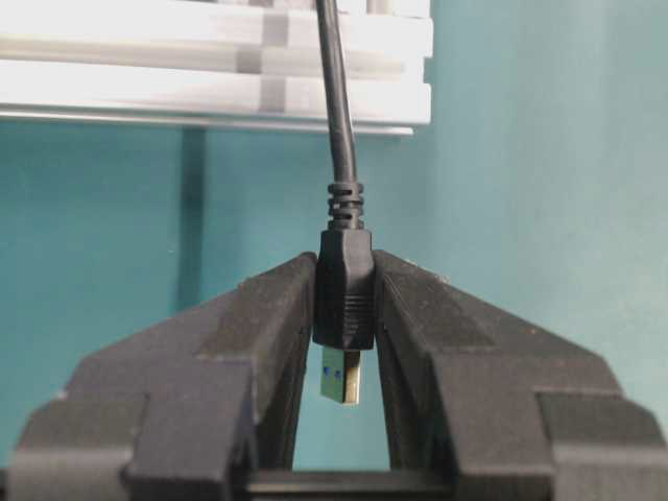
Query: Find the depth of the spot at pixel (x=120, y=269).
Result: 201mm
Query: The spot at pixel (x=640, y=314): more than 100mm from the lens or not? Answer yes or no.
Result: Yes
Query: The spot at pixel (x=39, y=253) — depth?
Result: 197mm
Query: Which is nearer in depth, the spot at pixel (x=451, y=310) or the spot at pixel (x=473, y=253)?
Result: The spot at pixel (x=451, y=310)
Query: I'm trying to figure out if the spot at pixel (x=281, y=129) or the spot at pixel (x=354, y=316) is closer to the camera. Which?
Result: The spot at pixel (x=354, y=316)
Query: I want to know how far the spot at pixel (x=640, y=314) is from the spot at pixel (x=451, y=310).
Result: 150mm
